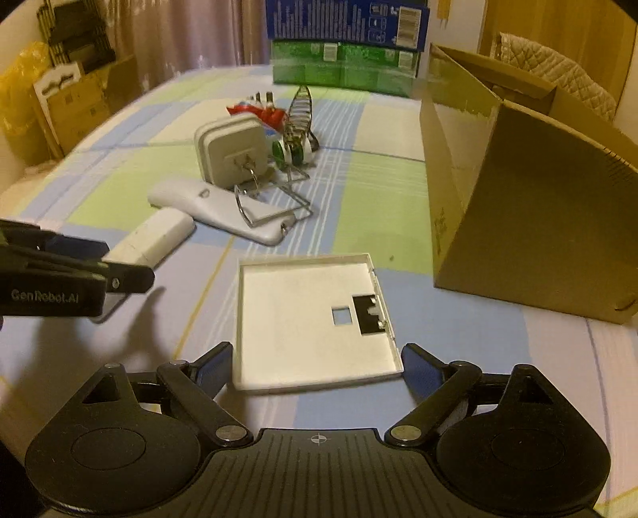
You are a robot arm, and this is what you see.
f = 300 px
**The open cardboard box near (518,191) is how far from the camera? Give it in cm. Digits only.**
12.3

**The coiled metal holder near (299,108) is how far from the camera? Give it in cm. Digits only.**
29.2

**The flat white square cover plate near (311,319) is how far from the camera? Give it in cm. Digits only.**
17.6

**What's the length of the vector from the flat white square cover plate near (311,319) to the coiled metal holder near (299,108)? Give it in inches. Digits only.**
9.5

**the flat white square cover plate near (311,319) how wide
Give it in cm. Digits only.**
9.2

